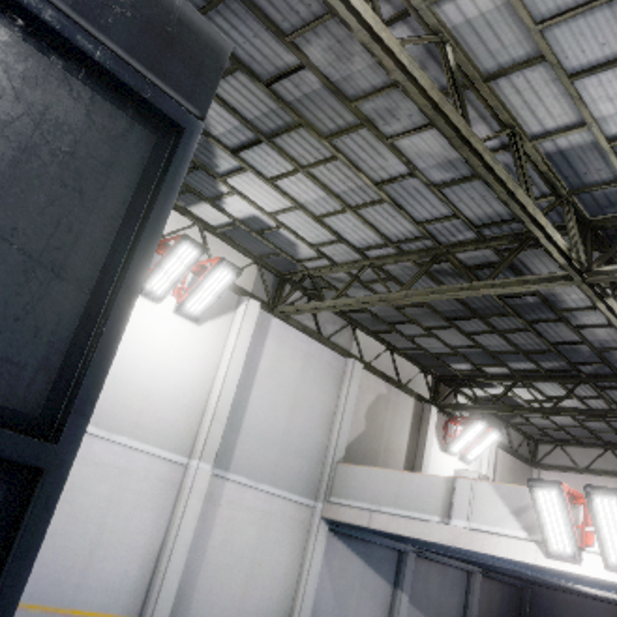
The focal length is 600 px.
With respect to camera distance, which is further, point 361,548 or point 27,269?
point 361,548

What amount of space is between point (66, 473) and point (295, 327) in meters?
14.1

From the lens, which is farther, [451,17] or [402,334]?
[402,334]

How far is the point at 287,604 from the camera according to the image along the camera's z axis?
14756 millimetres

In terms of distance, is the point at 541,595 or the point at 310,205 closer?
the point at 310,205

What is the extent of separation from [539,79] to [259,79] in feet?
13.0

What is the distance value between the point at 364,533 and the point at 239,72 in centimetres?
1252

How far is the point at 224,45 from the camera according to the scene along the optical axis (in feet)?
6.38

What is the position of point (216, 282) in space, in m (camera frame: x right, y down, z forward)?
(-1.98, -0.60, 12.84)

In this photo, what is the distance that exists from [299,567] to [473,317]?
7.49 metres

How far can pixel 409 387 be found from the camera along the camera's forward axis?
1913cm

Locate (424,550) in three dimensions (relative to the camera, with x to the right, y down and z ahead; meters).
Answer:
(3.45, 7.14, 18.40)

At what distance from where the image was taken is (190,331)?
13.3 m

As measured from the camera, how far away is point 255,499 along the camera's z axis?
14289 mm

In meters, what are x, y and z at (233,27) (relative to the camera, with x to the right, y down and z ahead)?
(-1.04, -3.90, 8.04)

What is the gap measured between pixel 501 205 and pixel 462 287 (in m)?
1.78

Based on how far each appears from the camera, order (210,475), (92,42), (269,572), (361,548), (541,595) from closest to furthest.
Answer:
(92,42), (210,475), (269,572), (361,548), (541,595)

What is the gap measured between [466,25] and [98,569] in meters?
11.0

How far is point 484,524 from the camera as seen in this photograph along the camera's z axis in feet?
41.4

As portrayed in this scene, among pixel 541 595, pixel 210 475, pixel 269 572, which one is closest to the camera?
pixel 210 475

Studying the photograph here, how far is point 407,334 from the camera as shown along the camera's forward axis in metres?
17.5

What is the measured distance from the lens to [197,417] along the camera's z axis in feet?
43.6

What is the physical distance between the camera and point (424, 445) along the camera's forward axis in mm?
18967
